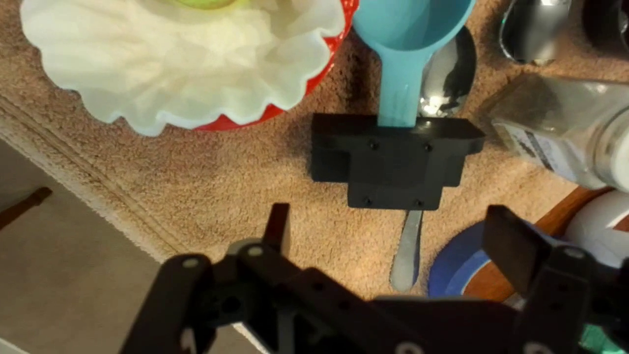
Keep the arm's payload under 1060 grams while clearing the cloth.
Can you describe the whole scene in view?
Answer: A tan towel-like cloth is covered with kitchen items, including a white ruffled dish over something red, a light blue scoop with a black block on its handle, metal utensils and a clear jar. A blue-rimmed item sits to the right, and the black gripper fingers reach in from the bottom.
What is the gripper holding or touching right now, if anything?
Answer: Nothing, as far as can be seen
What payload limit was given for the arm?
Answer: 1060 grams
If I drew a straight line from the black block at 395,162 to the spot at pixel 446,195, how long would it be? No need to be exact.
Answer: roughly 9 centimetres
